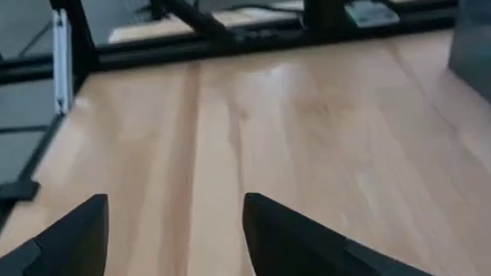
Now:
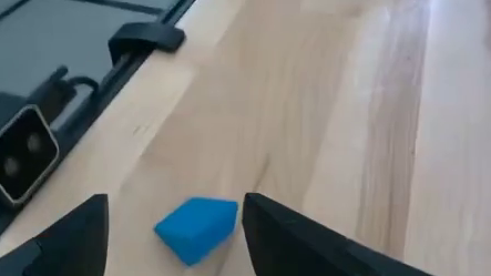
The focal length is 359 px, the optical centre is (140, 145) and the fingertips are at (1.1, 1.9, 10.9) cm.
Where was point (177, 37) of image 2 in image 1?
[33, 187]
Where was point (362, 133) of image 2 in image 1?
[159, 227]
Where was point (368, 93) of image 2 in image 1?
[162, 192]
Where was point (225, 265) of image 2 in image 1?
out of view
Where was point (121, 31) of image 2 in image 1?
out of view
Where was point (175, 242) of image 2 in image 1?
out of view
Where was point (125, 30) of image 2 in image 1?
out of view
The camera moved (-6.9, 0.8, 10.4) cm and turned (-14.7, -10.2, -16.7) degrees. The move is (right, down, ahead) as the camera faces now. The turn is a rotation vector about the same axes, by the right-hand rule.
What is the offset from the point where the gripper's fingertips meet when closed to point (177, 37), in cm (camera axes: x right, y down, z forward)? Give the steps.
In image 1: (33, 187)
Lens distortion: small
Corrected for the turn = (33, 187) rotated by (14.7, 10.2, 16.7) degrees = (104, 73)
Parallax in x = 104 − 177 = -73 px
Pixels from centre = 104 − 140 = -36 px
Depth = (focal length × move right − pixels from centre × move ahead) ÷ parallax = (359 × (-6.9) − (-36) × 10.4) ÷ (-73) = (-2477.1 − (-374.4)) ÷ (-73) = -2102.7 ÷ (-73) = 28.8 cm
Right of the camera ≈ 3.1 cm
Down from the camera ≈ -8.8 cm
From the fingertips = (right, down, depth) − fingertips = (3.1, -8.8, 28.8) − (1.1, 1.9, 10.9) = (2.0, -10.7, 17.9) cm
Is that point where the fingertips would close? no
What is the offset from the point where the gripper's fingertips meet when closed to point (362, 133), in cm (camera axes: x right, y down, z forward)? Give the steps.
In image 1: (159, 227)
Lens distortion: small
Corrected for the turn = (159, 227) rotated by (14.7, 10.2, 16.7) degrees = (211, 147)
Parallax in x = 211 − 362 = -151 px
Pixels from centre = 211 − 140 = 71 px
Depth = (focal length × move right − pixels from centre × move ahead) ÷ parallax = (359 × (-6.9) − 71 × 10.4) ÷ (-151) = (-2477.1 − 738.4) ÷ (-151) = -3215.5 ÷ (-151) = 21.3 cm
Right of the camera ≈ 13.4 cm
Down from the camera ≈ -0.7 cm
From the fingertips = (right, down, depth) − fingertips = (13.4, -0.7, 21.3) − (1.1, 1.9, 10.9) = (12.3, -2.6, 10.4) cm
Is that point where the fingertips would close? no
